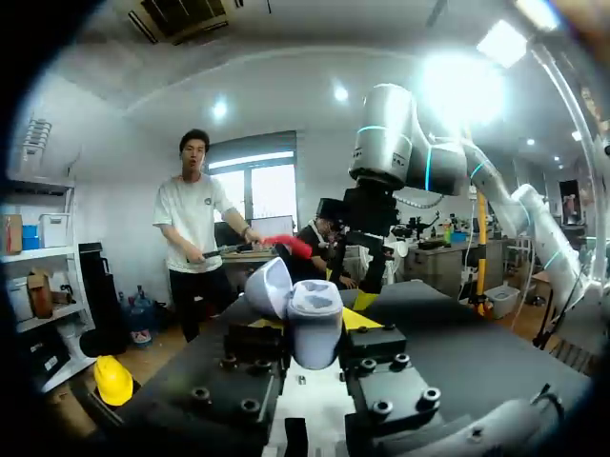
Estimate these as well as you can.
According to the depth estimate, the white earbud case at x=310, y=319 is 0.3 feet from the camera.
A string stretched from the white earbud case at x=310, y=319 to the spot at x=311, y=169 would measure 9.8 feet.
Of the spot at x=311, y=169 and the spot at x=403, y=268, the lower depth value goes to the spot at x=403, y=268.
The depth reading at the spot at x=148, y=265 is 6.1 feet.
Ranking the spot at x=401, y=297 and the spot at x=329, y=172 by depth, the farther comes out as the spot at x=329, y=172.
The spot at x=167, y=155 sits 7.4 feet from the camera.
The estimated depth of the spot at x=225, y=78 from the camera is 4.8 feet.
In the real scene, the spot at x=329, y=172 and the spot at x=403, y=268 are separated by 5.7 feet, point to point.
